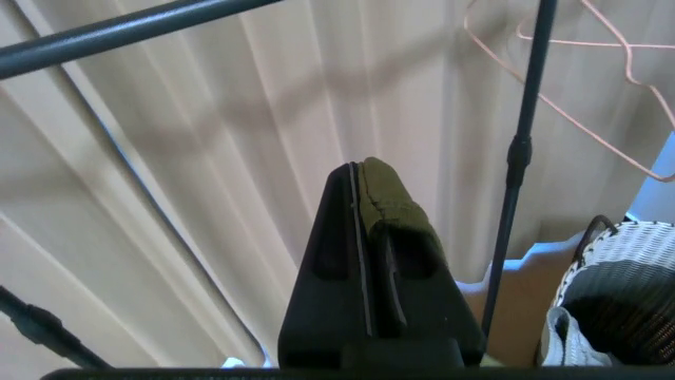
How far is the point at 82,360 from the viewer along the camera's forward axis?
484 mm

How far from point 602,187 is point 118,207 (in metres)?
1.394

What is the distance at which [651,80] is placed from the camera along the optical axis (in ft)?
2.922

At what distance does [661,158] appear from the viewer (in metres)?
1.072

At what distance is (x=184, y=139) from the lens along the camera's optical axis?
653 millimetres

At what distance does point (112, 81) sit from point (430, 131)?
0.602 meters

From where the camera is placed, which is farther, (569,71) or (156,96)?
(569,71)

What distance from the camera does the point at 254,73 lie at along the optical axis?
2.040ft

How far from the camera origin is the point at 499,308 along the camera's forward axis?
46.53 inches

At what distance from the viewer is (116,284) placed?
0.787 metres

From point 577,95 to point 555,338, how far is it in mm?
578

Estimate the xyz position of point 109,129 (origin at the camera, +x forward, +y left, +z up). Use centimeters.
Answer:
(54.7, 35.6, 9.3)

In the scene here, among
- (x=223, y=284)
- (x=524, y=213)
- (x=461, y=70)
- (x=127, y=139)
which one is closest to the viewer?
(x=127, y=139)

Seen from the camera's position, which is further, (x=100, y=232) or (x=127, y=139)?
(x=100, y=232)

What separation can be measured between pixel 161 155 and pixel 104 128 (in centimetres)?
9.9

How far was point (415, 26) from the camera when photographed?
620 millimetres

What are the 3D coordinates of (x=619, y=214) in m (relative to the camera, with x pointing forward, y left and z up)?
(1.242, -1.050, -0.101)

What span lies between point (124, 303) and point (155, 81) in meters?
0.554

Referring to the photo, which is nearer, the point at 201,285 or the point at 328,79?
the point at 328,79

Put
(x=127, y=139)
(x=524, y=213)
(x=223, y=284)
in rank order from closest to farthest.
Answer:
(x=127, y=139) → (x=223, y=284) → (x=524, y=213)

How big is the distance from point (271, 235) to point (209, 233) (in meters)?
0.141

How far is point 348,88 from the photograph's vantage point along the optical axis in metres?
0.676

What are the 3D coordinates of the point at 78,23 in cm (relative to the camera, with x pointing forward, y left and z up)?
(47.6, 35.2, 22.7)
